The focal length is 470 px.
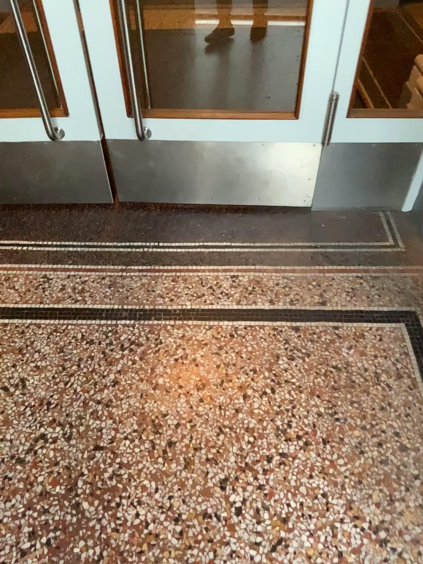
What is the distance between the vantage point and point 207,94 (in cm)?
276

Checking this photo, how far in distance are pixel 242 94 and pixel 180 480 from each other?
2239mm

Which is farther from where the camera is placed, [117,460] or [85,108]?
[85,108]

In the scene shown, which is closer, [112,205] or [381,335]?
[381,335]

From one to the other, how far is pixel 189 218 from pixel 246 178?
0.97 feet

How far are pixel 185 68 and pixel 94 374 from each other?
2.23m

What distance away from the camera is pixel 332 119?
1.71 metres

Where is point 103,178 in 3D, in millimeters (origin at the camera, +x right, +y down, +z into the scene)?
(-448, -408, 1955)

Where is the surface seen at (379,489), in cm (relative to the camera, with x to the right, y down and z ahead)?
(44, 56, 123)

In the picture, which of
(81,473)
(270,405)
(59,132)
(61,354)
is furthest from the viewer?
(59,132)

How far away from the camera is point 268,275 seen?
1.76 meters

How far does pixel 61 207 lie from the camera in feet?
6.68

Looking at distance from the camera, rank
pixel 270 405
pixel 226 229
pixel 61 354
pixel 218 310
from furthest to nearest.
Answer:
pixel 226 229, pixel 218 310, pixel 61 354, pixel 270 405

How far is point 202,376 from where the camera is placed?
1.47 meters

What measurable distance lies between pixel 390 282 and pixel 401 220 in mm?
379

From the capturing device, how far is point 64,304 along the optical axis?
66.2 inches

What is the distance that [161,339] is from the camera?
1568mm

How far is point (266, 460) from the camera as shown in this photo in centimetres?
129

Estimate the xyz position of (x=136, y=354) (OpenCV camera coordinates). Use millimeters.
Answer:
(-242, 257, 1529)

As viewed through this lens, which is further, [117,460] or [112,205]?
[112,205]

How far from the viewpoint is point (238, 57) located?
312 cm

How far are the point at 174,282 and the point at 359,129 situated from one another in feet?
2.91

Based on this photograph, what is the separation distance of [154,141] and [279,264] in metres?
0.68
